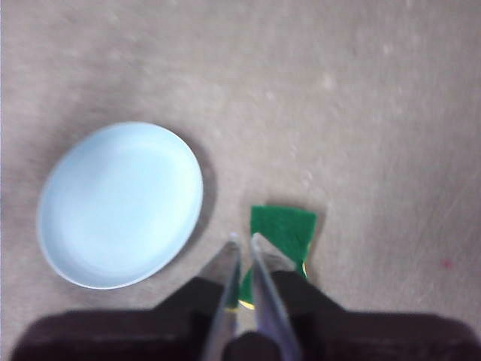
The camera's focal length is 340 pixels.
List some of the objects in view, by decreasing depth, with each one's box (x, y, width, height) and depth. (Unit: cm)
light blue plate: [38, 123, 165, 166], 41.4 cm
green sponge: [239, 205, 77, 104], 33.4 cm

